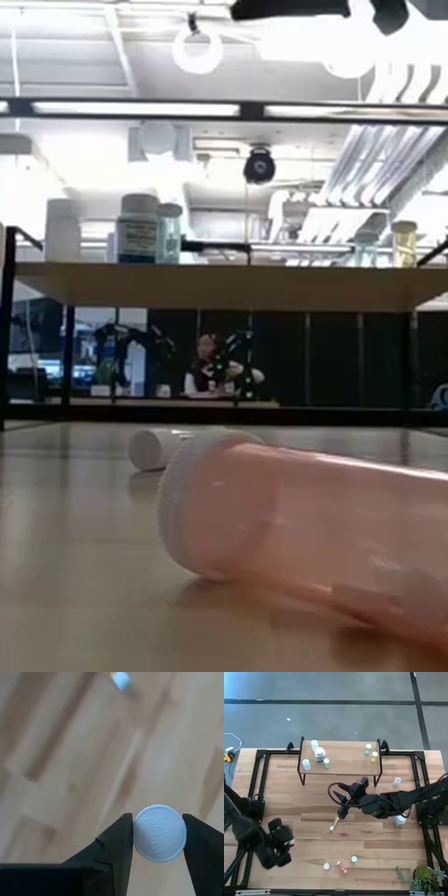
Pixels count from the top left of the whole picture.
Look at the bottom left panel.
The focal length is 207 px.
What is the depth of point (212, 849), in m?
0.069
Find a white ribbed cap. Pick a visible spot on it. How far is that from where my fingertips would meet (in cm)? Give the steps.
Where the fingertips would meet: pixel (161, 824), depth ≈ 11.0 cm
White ribbed cap: pixel (159, 833), depth ≈ 9.5 cm
Ahead = object depth - fingertip depth = 9.5 - 11.0 = -1.5 cm
Right of the fingertips ≈ -0.2 cm
Down from the fingertips ≈ 0.2 cm
Straight-line distance = sqrt(ahead^2 + right^2 + down^2) = sqrt((-1.5)^2 + (-0.2)^2 + 0.2^2) = 1.5 cm
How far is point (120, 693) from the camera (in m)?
0.270
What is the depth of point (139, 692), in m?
0.273
